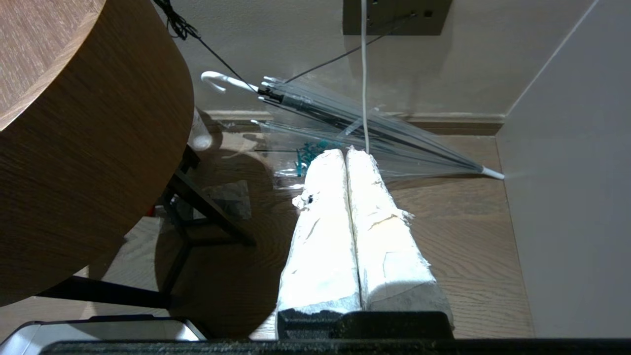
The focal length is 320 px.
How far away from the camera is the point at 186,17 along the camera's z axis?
0.56 metres

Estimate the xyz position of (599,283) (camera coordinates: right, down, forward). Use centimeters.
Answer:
(41.5, 15.1, 46.2)

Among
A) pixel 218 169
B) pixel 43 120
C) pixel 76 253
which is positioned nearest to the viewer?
pixel 43 120

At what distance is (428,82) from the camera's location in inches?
26.39

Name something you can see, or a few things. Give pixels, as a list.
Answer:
- clear folded umbrella (355, 123)

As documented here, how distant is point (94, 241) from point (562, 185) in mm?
677

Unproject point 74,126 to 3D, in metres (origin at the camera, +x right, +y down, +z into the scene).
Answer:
(-0.167, -0.037, 0.220)

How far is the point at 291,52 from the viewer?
24.39 inches

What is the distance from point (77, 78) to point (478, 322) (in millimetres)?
754

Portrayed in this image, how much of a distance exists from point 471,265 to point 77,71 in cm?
73.8

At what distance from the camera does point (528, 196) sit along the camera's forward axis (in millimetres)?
649

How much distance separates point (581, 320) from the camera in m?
0.50

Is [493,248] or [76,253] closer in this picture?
[76,253]

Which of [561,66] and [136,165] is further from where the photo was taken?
[561,66]

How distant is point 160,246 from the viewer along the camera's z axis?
0.73 m

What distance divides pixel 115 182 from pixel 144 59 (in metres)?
0.11

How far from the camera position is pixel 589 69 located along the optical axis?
0.48 meters

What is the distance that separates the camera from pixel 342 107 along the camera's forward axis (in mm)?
684
